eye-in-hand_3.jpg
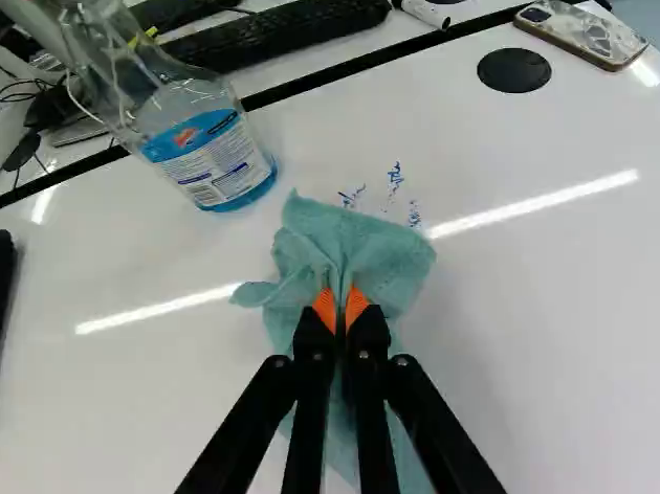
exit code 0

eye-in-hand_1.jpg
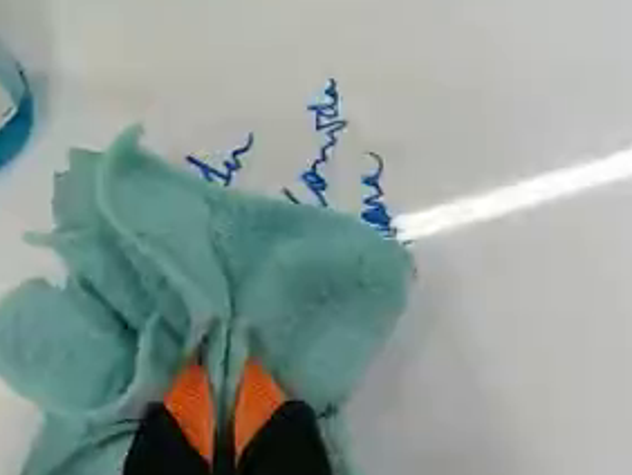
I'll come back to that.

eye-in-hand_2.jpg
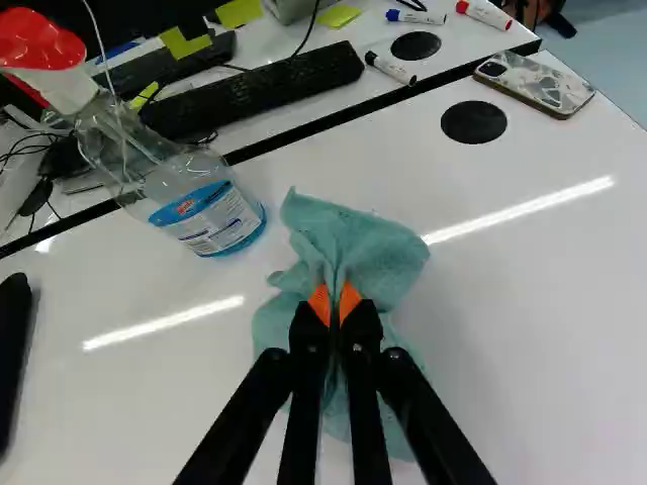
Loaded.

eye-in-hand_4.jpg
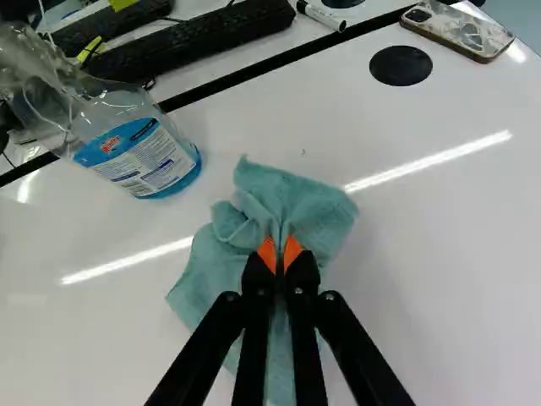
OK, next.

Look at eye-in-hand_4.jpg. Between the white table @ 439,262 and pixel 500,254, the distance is 61 mm.
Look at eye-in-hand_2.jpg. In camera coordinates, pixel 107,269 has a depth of 374 mm.
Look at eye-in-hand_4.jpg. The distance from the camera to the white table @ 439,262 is 211 mm.
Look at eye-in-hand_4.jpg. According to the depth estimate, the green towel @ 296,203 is 169 mm from the camera.
